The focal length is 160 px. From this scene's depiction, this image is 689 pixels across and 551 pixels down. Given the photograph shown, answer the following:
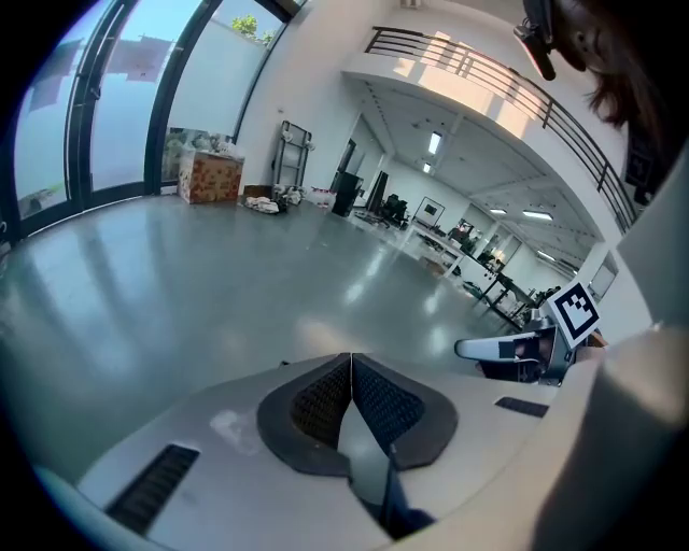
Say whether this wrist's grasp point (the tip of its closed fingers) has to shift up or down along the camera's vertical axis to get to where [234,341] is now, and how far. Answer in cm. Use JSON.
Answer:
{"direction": "down", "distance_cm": 20.2}

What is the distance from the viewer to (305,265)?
1121 millimetres

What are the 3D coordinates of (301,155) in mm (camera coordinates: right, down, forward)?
(-756, -1890, 2188)

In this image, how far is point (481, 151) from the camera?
242.7 cm

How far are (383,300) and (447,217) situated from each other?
6.895 m

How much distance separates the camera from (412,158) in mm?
5434

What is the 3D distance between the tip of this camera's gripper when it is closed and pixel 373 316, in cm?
87.9

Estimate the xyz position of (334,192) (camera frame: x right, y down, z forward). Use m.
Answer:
(-0.404, -2.168, 3.995)

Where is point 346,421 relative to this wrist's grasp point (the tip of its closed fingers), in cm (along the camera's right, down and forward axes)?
(-2.0, 45.2, 33.6)

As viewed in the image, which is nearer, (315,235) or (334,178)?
(315,235)

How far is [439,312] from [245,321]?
1.453 meters

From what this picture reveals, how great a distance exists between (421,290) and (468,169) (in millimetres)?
4692

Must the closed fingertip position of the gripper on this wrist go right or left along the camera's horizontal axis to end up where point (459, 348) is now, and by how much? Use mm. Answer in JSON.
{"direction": "right", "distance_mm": 122}

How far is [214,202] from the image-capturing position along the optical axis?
1.353m

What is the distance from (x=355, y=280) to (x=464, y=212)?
7224 millimetres

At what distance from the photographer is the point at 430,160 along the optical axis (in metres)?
4.726

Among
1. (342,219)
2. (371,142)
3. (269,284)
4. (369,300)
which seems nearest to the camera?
(269,284)

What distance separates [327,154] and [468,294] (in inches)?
144.16

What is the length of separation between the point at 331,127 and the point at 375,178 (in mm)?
4508

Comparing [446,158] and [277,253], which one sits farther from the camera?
[446,158]

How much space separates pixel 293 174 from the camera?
2.252 m

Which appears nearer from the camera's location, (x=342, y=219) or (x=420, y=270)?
(x=420, y=270)

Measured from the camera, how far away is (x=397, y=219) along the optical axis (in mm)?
5733

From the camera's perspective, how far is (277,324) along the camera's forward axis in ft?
2.171

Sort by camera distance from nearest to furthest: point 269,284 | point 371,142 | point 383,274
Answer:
point 269,284 < point 383,274 < point 371,142

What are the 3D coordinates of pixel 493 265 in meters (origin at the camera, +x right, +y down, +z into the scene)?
(6.551, -0.416, 5.984)

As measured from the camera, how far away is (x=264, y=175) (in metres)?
1.945
